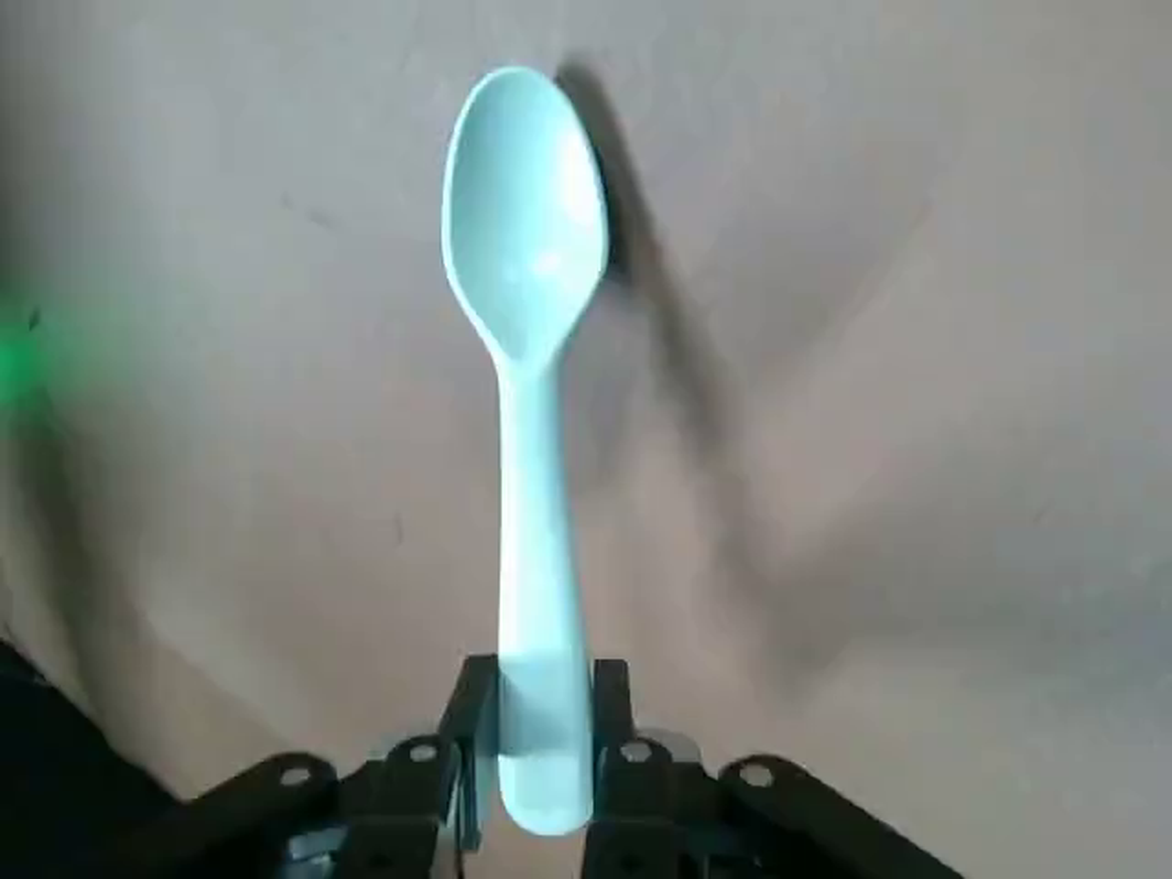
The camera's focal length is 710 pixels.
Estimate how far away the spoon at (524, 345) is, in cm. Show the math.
True span ≈ 14.3 cm
Edge pixels: (524, 68), (524, 828)
Apparent span = 828 - 68 = 760 px
Distance = focal length × true span / apparent span = 710 × 14.3 / 760 = 13.4 cm
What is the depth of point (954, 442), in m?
0.130
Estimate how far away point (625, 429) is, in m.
0.167
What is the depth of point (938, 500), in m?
0.137
